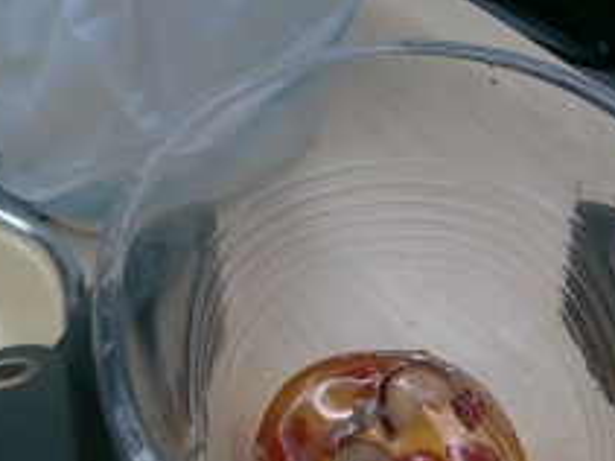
Let me know the depth of point x=167, y=65.
a: 23.2 cm
b: 13.8 cm
a
distance point x=1, y=278 and point x=91, y=220
a: 29.5 cm
b: 15.0 cm
b
ok so point x=91, y=220 and point x=1, y=278, which one is further away from the camera in this shot
a: point x=91, y=220
b: point x=1, y=278
a
Is it the case that point x=18, y=296 lies farther from the camera than point x=59, y=56?
a: No
b: Yes
a
the depth at point x=42, y=147?
a: 16.8 cm
b: 25.2 cm
b
Could you check if point x=141, y=42 is closer to the camera than 40 cm?
a: No
b: Yes
b
